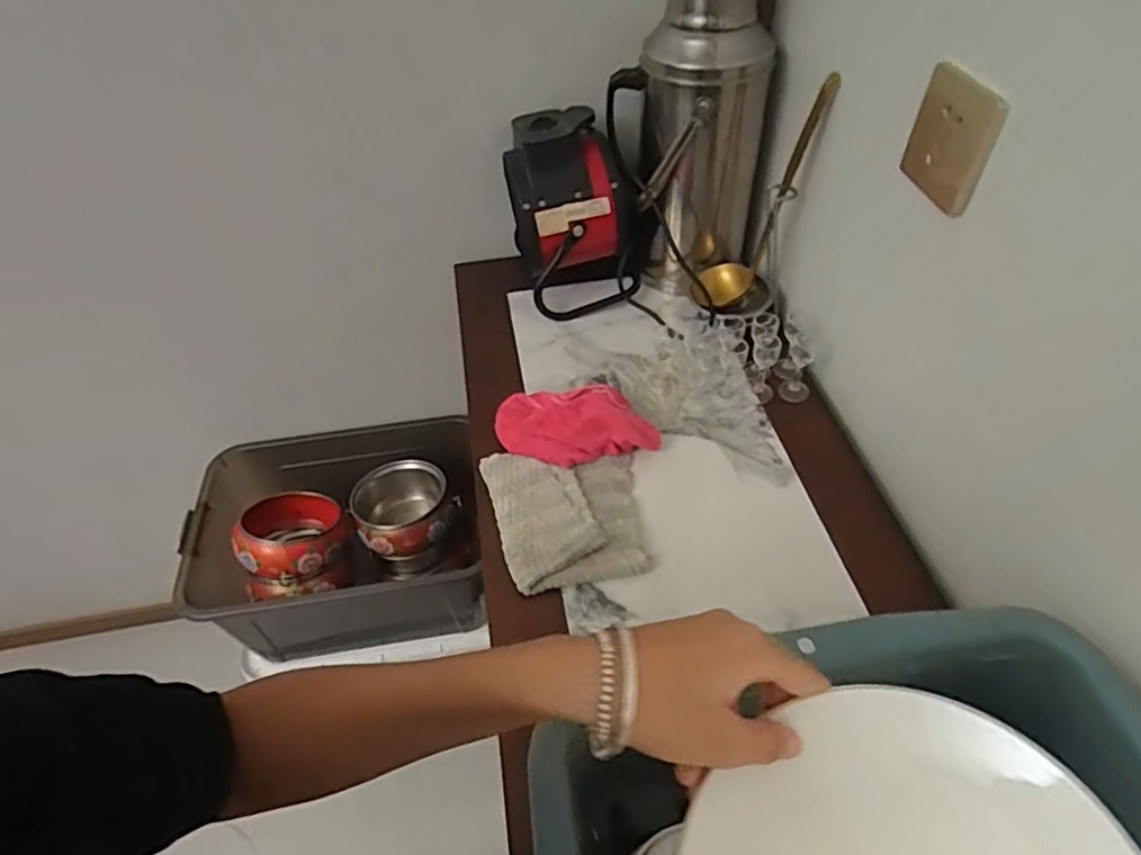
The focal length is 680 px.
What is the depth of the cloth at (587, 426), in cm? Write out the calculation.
Edge pixels: (500, 444), (651, 424)
Actual span ≈ 17.3 cm
Apparent span = √((651 − 500)² + (444 − 424)²) = 152 px
Depth = focal length × actual span ÷ apparent span = 680 × 17.3 ÷ 152 = 77.4 cm
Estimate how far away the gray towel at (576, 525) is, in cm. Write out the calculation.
Edge pixels: (481, 460), (651, 569)
Actual span ≈ 20.9 cm
Apparent span = √((651 − 481)² + (569 − 460)²) = 202 px
Depth = focal length × actual span ÷ apparent span = 680 × 20.9 ÷ 202 = 70.4 cm
